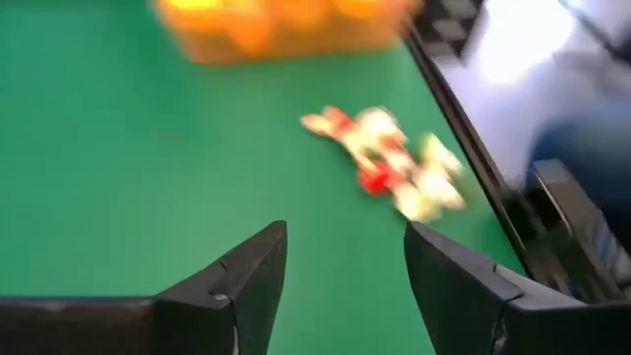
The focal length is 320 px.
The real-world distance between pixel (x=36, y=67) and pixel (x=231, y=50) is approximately 21cm.
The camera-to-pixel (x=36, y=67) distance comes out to 34cm.
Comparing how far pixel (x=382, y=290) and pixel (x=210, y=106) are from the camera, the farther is pixel (x=210, y=106).
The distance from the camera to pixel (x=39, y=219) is 25cm.
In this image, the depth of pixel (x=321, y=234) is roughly 25cm.
